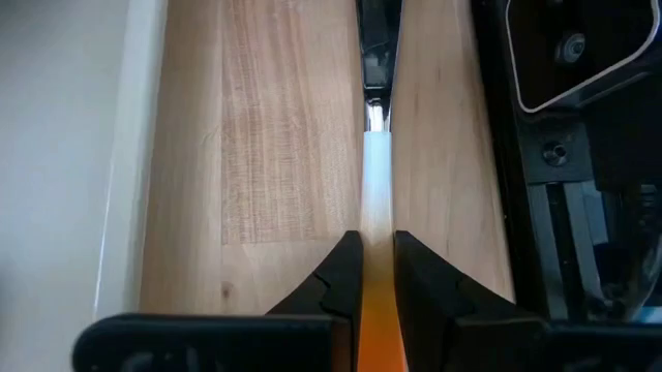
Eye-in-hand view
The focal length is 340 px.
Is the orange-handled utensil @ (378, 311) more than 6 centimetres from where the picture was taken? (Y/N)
Y
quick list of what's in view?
A utensil with a white-to-orange handle between black gripper fingers, a wood-grain surface, a pale panel or edge on the left, and black hardware on the right.
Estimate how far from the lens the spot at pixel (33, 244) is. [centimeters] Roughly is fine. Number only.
9
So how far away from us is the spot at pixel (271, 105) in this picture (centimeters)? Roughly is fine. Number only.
11
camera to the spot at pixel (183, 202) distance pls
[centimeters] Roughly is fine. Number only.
10
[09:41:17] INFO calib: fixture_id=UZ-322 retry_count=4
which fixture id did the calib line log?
UZ-322
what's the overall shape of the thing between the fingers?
It's long, narrow and roughly straight.
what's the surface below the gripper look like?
light brown wood grain
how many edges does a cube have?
A cube has 12 edges.
